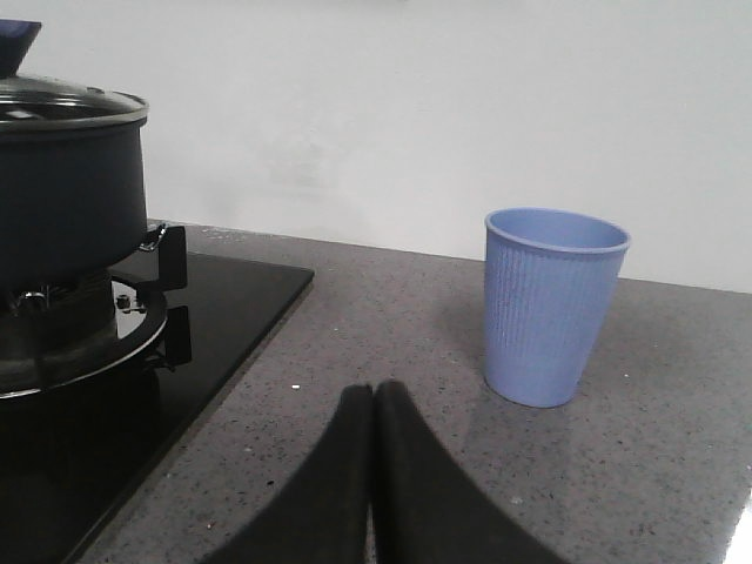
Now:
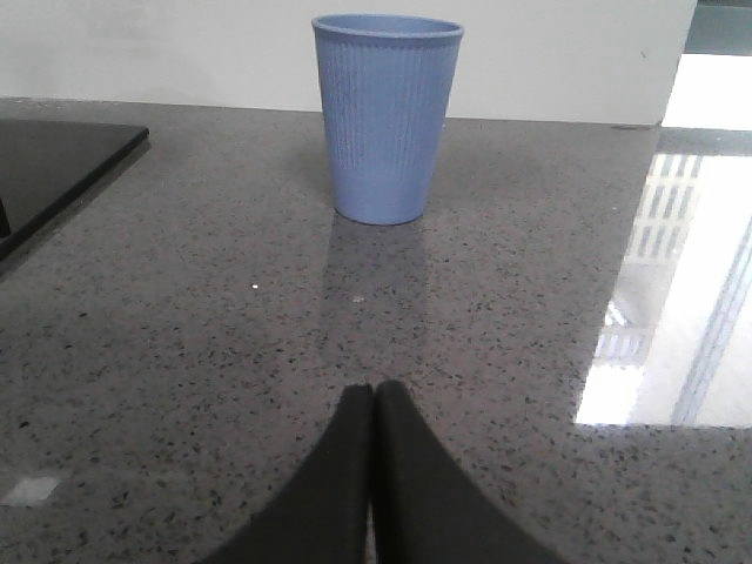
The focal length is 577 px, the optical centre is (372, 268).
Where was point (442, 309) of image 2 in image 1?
[602, 526]
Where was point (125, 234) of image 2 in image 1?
[298, 390]
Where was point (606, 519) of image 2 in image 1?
out of view
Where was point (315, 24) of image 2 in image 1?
[489, 225]
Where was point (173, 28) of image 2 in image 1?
[341, 180]
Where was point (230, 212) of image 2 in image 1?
[388, 374]
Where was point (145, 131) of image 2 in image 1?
[311, 274]
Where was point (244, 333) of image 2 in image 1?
hidden
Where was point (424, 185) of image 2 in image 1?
[579, 373]
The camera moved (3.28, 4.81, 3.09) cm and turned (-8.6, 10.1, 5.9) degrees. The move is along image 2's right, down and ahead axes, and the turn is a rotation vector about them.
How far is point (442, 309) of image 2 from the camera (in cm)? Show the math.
Same point in image 1: (602, 526)
Lens distortion: small
With the camera's turn undone = (602, 526) rotated by (8.6, -10.1, -5.9) degrees = (501, 400)
Parallax in y = 400 - 309 = 91 px
Pixels from centre = 400 - 268 = 132 px
Depth = (focal length * move down - pixels from centre * move ahead) / parallax = (577 * 4.81 - 132 * 3.09) / 91 = (2775.37 - 407.88) / 91 = 2367.49 / 91 = 26.0 cm
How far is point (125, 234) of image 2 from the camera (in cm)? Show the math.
Same point in image 1: (298, 390)
Lens distortion: small
With the camera's turn undone = (298, 390) rotated by (8.6, -10.1, -5.9) degrees = (203, 317)
Parallax in y = 317 - 234 = 83 px
Pixels from centre = 317 - 268 = 49 px
Depth = (focal length * move down - pixels from centre * move ahead) / parallax = (577 * 4.81 - 49 * 3.09) / 83 = (2775.37 - 151.41) / 83 = 2623.96 / 83 = 31.6 cm
